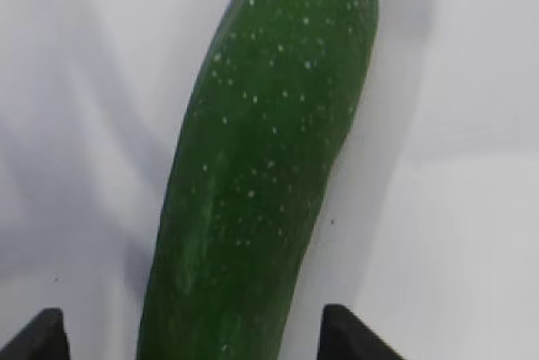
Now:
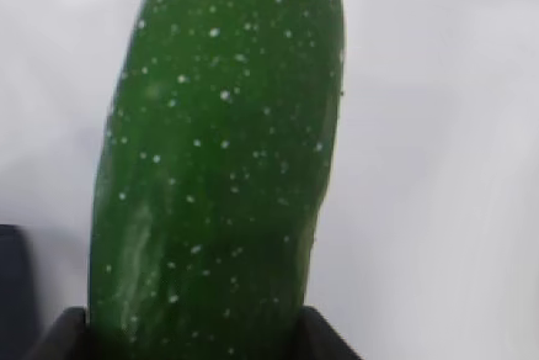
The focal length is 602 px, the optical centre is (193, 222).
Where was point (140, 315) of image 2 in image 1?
moved
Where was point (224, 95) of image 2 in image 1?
moved
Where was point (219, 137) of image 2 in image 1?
moved
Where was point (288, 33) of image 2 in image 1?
moved
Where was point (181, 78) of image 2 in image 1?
moved
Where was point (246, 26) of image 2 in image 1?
moved
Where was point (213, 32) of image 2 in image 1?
moved
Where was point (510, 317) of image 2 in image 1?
out of view
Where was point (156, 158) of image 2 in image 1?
moved
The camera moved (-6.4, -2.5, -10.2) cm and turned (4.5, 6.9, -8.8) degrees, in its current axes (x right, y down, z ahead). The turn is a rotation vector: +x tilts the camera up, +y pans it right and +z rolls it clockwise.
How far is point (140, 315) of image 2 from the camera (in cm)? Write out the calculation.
Match in image 1: it moved, so can't triangulate
Estimated depth ≈ 9.9 cm
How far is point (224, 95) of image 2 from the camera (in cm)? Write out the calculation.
Match in image 1: it moved, so can't triangulate
Estimated depth ≈ 9.5 cm
